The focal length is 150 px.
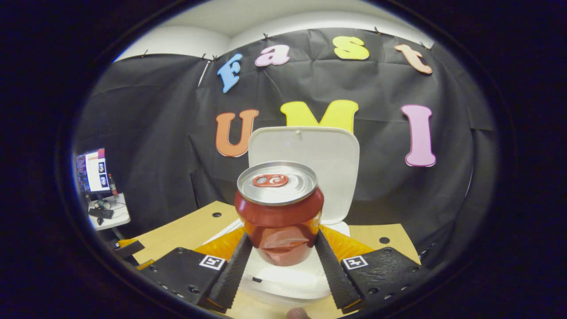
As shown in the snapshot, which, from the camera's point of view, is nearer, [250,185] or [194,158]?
[250,185]

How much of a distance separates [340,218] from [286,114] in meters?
0.559

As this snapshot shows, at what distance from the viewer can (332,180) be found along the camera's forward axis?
21.6 cm

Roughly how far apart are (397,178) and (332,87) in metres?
0.534

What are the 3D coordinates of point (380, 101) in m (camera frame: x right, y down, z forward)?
(0.409, -0.311, 0.453)

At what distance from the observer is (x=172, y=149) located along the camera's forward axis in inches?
30.20

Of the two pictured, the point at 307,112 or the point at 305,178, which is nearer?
the point at 305,178

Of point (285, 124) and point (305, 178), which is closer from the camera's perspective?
point (305, 178)

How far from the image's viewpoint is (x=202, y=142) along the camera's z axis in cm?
84.3

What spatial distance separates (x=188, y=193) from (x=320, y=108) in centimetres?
110.2

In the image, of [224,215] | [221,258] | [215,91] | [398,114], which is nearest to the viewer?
[221,258]

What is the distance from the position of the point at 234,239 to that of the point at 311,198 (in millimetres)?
81

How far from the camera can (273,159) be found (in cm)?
24.4

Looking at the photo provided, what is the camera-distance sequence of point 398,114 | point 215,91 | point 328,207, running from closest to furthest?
1. point 328,207
2. point 398,114
3. point 215,91

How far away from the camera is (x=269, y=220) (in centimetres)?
7.5

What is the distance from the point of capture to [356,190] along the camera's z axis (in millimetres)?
546

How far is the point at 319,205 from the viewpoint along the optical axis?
8.5 centimetres

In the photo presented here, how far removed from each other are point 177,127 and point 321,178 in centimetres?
107.1

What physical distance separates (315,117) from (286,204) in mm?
582

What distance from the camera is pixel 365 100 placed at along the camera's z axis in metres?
0.480

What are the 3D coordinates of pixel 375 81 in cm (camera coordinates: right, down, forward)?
(41.1, -43.2, 43.9)

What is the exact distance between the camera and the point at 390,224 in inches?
20.43

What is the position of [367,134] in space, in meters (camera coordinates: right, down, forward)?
(0.337, -0.145, 0.500)
